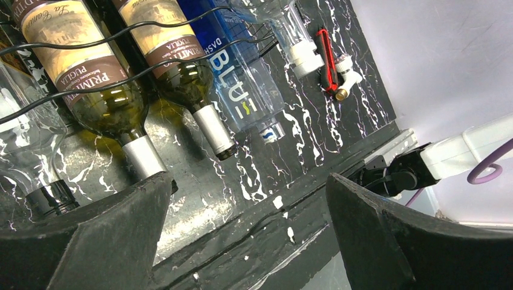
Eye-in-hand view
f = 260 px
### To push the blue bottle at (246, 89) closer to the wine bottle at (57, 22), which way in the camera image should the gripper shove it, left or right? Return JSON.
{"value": "left"}

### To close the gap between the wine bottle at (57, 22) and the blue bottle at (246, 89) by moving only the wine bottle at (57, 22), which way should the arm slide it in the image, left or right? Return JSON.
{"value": "right"}

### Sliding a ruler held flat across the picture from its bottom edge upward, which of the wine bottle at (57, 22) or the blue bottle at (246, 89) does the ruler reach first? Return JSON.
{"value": "the blue bottle"}

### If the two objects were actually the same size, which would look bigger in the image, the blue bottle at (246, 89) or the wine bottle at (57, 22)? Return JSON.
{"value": "the wine bottle"}

